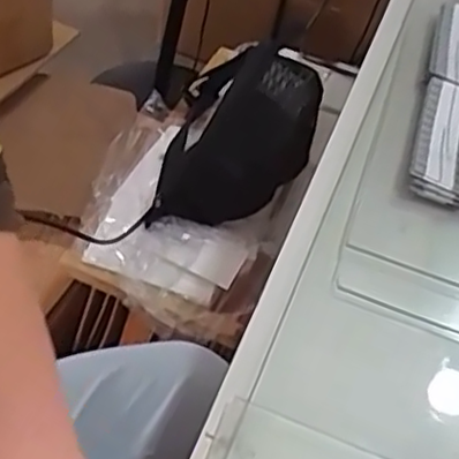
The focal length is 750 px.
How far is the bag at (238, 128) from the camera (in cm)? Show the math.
Edges: (275, 44), (202, 224)
Actual size ~ 23.3 cm
Apparent size = sqrt((275 - 202)**2 + (224 - 44)**2) = 194 px
Depth = focal length * actual size / apparent size = 750 * 23.3 / 194 = 90.1 cm
